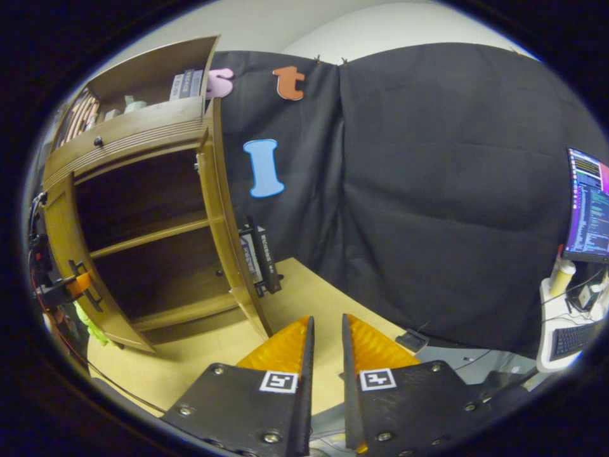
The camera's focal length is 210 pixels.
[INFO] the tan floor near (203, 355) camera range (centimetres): 44.2
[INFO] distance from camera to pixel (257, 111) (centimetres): 82.0
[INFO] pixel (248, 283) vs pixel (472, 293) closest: pixel (248, 283)
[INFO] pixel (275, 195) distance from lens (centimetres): 99.3
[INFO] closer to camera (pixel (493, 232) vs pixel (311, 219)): pixel (493, 232)
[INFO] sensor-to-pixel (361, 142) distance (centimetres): 90.6
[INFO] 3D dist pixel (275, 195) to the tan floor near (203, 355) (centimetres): 84.0
